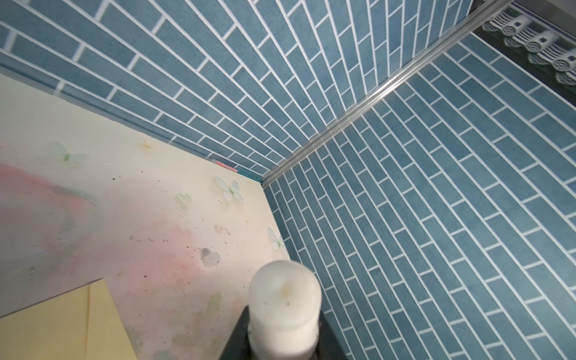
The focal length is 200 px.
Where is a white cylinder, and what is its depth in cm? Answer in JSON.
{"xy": [285, 294], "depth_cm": 6.2}
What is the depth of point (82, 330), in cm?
23.3
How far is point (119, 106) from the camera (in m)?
0.430
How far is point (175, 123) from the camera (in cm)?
51.4
